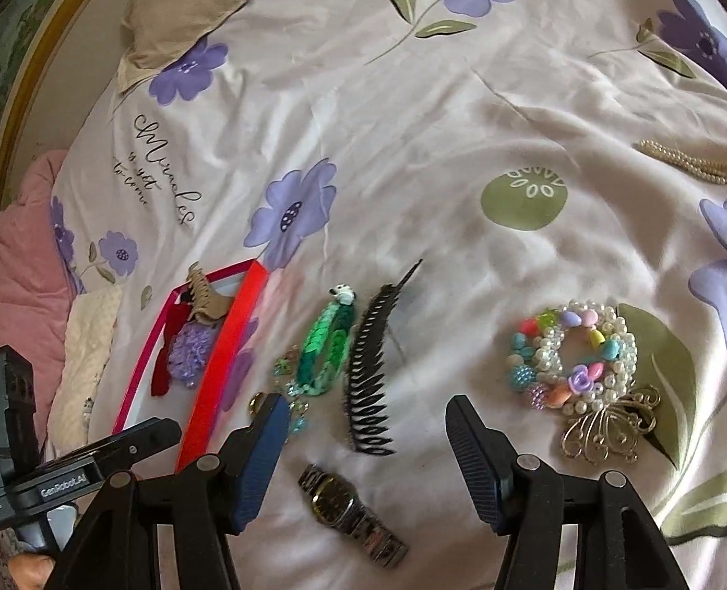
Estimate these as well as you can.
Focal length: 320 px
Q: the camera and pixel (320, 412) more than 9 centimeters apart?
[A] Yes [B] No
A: A
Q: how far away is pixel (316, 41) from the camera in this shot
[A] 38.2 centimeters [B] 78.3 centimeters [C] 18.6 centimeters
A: A
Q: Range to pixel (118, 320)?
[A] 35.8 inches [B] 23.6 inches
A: B
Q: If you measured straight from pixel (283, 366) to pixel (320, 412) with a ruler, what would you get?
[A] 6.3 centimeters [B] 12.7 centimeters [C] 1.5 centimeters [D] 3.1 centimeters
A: A
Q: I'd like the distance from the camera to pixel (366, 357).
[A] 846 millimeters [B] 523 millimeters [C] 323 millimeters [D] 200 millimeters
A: D
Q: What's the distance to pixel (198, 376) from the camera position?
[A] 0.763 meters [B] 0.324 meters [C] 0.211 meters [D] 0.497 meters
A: B
